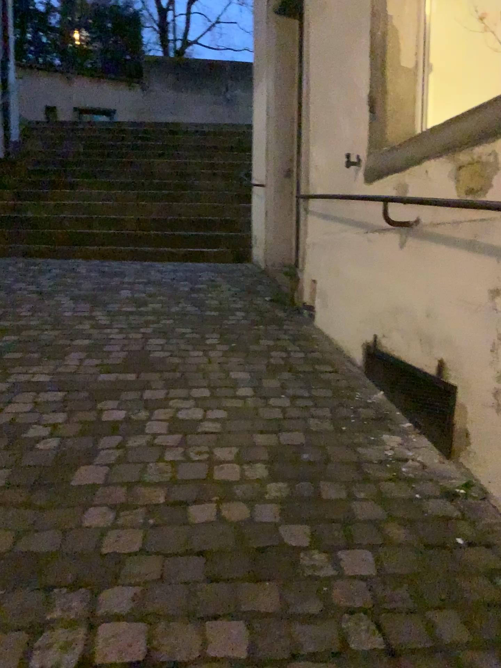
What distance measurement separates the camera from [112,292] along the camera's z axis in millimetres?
4176

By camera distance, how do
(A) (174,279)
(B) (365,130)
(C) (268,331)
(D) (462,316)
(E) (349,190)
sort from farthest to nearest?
(A) (174,279) > (C) (268,331) > (E) (349,190) > (B) (365,130) > (D) (462,316)

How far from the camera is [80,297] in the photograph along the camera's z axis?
13.1 ft

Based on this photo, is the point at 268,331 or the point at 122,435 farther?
the point at 268,331

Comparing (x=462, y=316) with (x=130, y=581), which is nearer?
(x=130, y=581)

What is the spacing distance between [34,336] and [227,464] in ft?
5.77

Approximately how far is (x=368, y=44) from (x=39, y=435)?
2206 millimetres

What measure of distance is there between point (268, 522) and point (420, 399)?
0.89 metres

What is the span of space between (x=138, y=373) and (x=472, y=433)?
56.7 inches

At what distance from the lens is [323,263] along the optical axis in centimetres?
334

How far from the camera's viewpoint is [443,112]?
2635 mm

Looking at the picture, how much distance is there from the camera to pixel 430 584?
48.8 inches

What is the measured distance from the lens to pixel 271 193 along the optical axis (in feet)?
16.3

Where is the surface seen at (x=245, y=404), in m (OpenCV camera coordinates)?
(-0.02, 0.31, 2.20)

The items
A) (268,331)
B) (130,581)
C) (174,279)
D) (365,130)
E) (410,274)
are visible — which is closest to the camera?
(130,581)

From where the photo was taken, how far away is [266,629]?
3.65 ft

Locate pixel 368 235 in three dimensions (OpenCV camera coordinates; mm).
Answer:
(551, -427, 2572)

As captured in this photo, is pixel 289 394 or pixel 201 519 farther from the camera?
pixel 289 394

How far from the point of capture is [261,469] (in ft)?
5.66

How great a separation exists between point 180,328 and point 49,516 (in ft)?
6.10

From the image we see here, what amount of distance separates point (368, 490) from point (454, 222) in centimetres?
91

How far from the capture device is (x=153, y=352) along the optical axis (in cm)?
281

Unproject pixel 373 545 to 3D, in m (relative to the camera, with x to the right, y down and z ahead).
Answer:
(0.31, 0.54, 1.37)
